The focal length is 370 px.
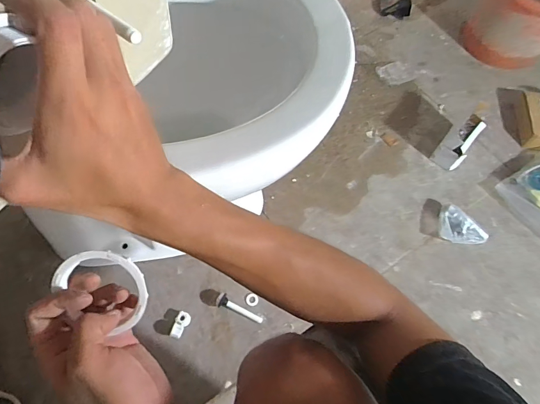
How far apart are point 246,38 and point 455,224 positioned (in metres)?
0.513

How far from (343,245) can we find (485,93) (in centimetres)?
54.2

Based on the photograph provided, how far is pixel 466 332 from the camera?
2.095ft

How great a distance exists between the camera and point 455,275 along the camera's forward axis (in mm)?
682

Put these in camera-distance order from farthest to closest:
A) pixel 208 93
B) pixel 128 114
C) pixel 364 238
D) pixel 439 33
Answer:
pixel 439 33, pixel 364 238, pixel 208 93, pixel 128 114

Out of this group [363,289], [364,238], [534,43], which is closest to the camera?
[363,289]

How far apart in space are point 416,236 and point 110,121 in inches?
24.92

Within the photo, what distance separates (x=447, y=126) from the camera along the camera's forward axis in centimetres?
82.6

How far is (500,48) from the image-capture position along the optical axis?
0.879 meters

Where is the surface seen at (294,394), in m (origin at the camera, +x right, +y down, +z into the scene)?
(0.020, 0.152, 0.294)

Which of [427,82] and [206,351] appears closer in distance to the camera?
[206,351]

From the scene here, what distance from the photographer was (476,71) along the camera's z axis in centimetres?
91.5

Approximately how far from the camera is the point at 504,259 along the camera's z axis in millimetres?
708

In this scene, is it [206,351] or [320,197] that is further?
[320,197]

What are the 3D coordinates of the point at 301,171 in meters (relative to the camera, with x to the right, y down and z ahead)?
(0.065, -0.063, 0.764)

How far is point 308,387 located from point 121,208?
0.198 metres

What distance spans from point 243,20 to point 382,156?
433 mm

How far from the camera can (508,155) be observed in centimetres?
81.6

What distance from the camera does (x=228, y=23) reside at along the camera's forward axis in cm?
49.5

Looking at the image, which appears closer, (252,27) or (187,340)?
(252,27)

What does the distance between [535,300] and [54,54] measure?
2.637 feet

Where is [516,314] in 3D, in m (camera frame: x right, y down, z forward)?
(0.437, 0.199, 0.659)

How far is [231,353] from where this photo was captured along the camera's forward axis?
23.83 inches
